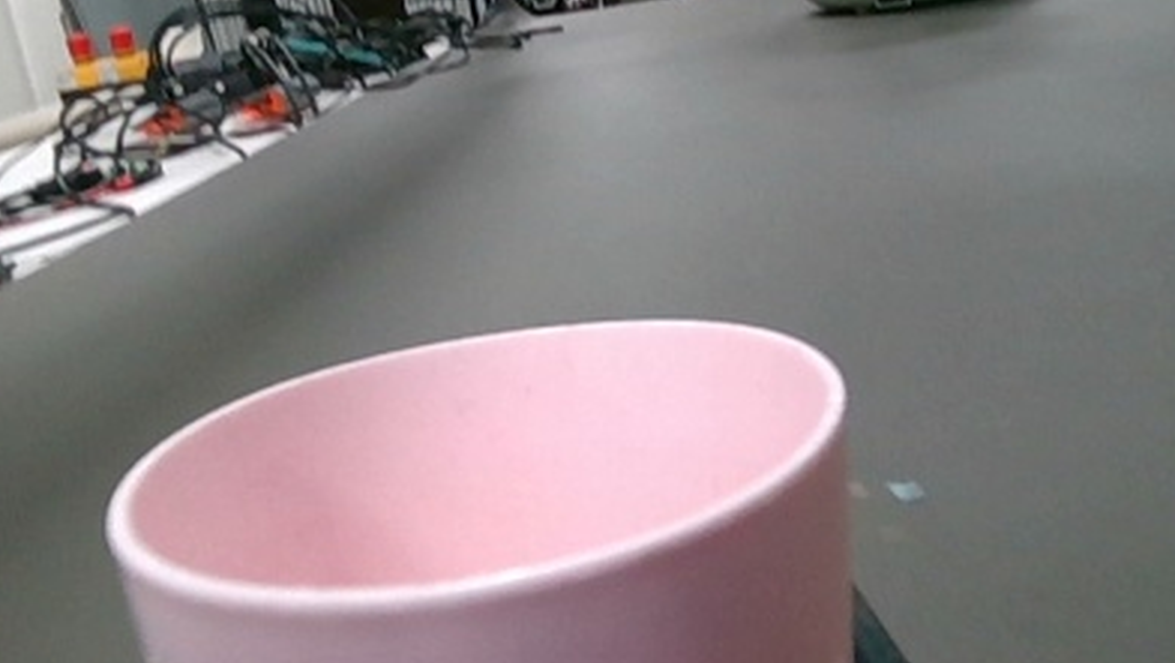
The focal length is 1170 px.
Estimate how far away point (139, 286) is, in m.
0.575
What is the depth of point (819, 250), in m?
0.450
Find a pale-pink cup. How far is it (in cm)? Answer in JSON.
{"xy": [490, 604], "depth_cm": 8.8}
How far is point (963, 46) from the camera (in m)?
0.873
